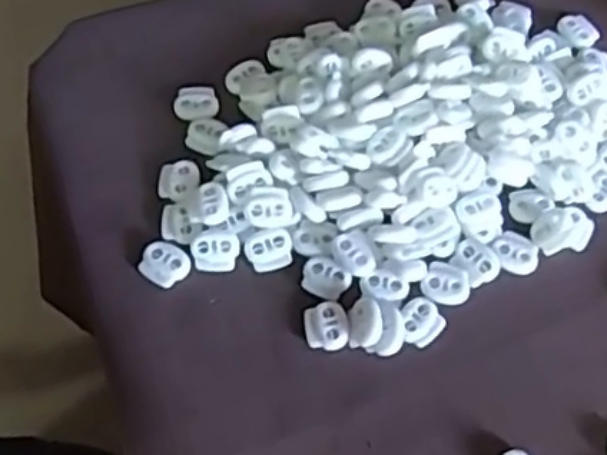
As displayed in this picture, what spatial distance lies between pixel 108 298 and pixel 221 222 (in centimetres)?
6.2

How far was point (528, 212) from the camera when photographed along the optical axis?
0.407 metres

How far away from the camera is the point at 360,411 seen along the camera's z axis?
367 mm

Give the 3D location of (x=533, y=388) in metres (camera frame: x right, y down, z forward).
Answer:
(0.101, 0.071, 0.369)

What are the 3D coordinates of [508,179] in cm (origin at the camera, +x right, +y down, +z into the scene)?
(10.1, -2.4, 41.2)

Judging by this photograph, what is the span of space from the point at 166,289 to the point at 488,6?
237 mm

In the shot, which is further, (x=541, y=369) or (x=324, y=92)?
(x=324, y=92)

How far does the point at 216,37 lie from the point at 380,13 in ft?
0.292

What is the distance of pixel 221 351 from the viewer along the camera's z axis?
0.379 meters

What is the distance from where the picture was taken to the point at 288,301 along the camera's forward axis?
15.20 inches

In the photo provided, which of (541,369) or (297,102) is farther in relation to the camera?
(297,102)

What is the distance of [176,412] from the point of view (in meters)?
0.375

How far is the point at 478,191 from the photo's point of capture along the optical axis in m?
0.402

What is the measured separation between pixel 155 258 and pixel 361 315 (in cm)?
9.8

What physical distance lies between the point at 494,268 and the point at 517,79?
0.099 m

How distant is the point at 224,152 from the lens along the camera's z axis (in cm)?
41.2

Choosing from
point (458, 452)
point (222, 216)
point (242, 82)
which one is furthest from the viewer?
point (242, 82)

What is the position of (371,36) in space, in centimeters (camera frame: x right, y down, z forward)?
(3.6, -10.2, 44.7)

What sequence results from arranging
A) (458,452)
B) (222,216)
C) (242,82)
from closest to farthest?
(458,452) → (222,216) → (242,82)

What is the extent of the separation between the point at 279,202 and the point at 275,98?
5.9 cm

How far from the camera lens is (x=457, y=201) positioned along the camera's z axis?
39.7 cm

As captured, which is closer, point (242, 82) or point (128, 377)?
point (128, 377)

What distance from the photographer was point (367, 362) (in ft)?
1.219
